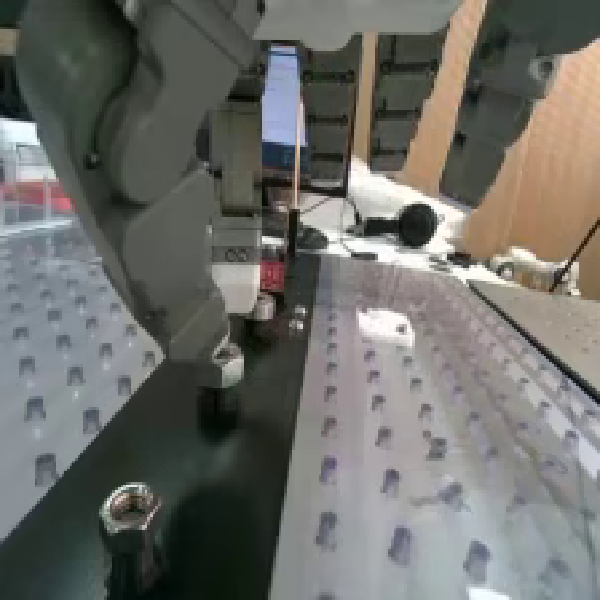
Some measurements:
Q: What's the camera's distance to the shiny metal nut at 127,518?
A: 84 millimetres
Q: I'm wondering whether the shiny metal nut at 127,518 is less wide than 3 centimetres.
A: Yep
